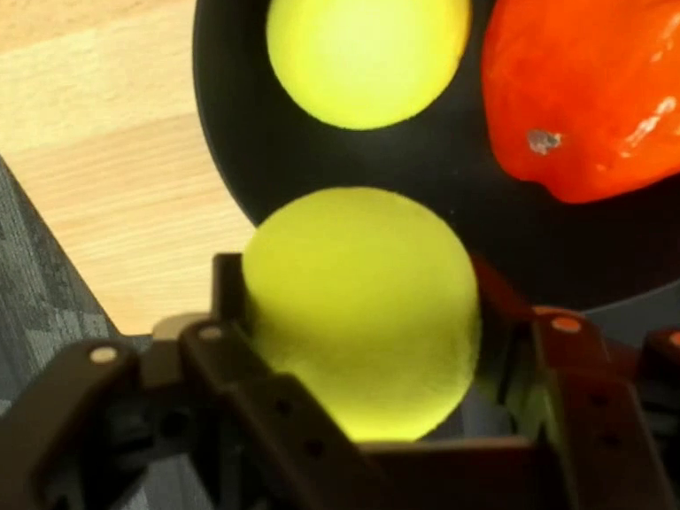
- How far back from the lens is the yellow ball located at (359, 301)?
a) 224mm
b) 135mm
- b
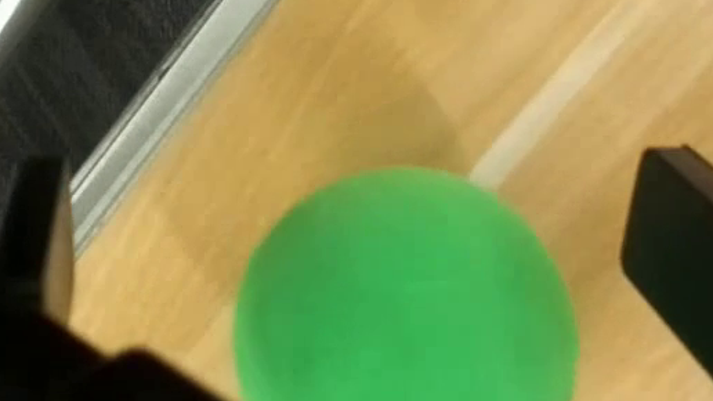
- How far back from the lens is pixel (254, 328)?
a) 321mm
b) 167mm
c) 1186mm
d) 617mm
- b
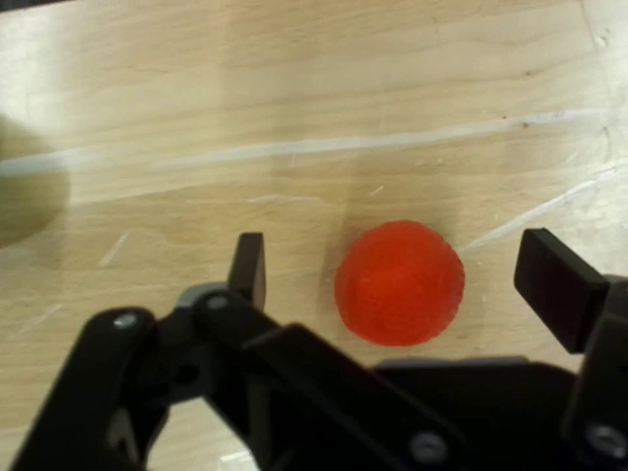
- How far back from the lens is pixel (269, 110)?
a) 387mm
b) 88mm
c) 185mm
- c
